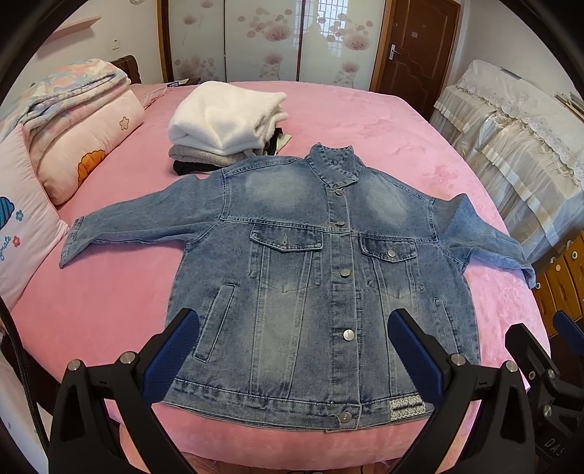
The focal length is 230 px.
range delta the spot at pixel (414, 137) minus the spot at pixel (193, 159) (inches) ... 9.7
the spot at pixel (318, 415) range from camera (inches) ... 8.9
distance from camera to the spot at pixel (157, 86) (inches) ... 40.5
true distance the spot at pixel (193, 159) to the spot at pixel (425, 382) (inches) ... 23.7
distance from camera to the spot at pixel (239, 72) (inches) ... 63.2
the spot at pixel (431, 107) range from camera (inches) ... 82.1
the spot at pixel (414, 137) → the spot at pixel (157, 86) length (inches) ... 62.1
